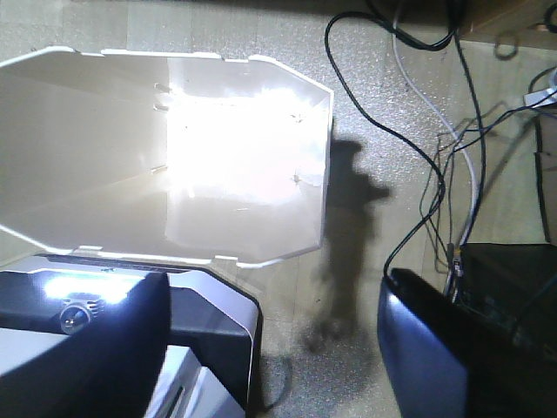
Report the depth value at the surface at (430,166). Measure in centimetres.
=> 85.5 centimeters.
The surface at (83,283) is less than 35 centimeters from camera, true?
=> No.
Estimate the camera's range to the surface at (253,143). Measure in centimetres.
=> 81.6 centimeters.
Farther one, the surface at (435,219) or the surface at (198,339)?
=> The surface at (435,219).
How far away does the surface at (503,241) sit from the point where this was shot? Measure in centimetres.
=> 86.6 centimeters.
